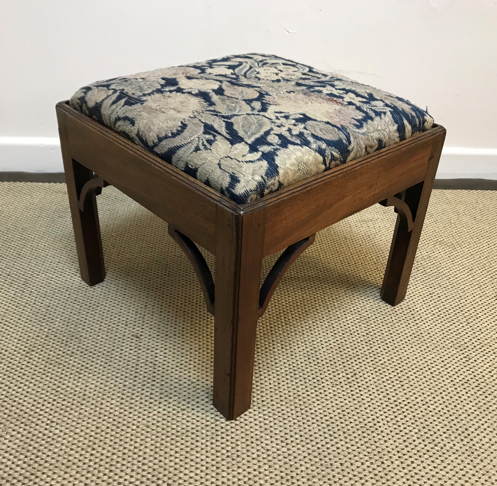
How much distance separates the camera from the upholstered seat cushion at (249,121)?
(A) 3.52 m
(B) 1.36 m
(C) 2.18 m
B
